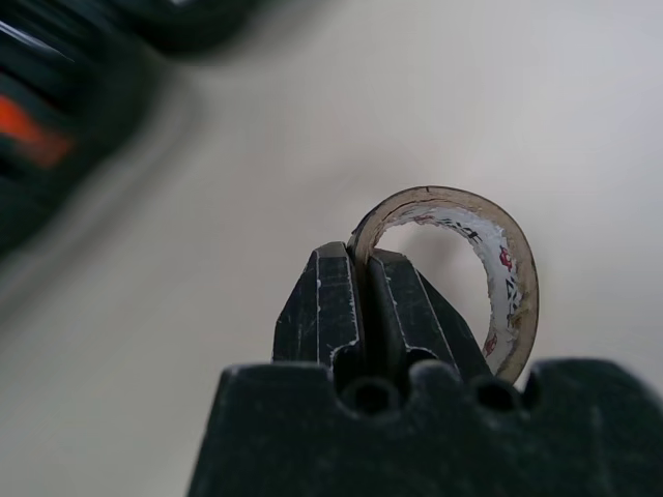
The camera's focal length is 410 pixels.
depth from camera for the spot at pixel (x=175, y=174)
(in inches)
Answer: Around 5.6 inches.
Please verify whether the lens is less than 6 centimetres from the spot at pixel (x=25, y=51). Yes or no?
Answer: No.
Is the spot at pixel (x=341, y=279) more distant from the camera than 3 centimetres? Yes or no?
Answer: Yes.
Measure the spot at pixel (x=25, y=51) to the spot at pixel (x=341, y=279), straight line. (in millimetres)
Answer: Close to 157 millimetres.
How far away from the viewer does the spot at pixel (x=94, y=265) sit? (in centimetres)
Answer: About 13.5 centimetres from the camera.
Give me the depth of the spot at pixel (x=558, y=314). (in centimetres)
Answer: Its depth is about 10.0 centimetres.
